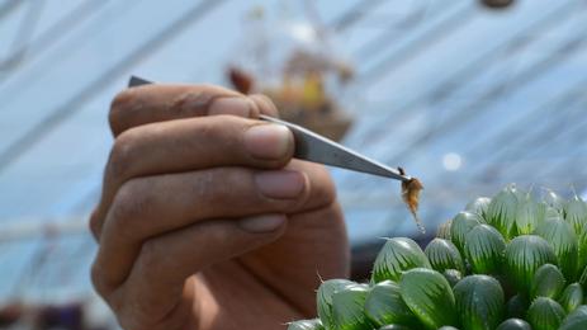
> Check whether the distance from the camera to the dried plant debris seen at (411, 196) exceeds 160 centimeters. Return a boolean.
false
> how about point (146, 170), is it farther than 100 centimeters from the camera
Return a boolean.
false
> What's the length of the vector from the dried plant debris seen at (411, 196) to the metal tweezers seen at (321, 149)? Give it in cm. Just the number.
3.8
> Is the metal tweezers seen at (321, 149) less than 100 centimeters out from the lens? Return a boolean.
true
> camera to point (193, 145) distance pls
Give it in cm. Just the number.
66.6
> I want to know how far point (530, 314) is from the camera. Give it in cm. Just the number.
50.0
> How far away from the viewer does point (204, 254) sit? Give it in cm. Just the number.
68.2
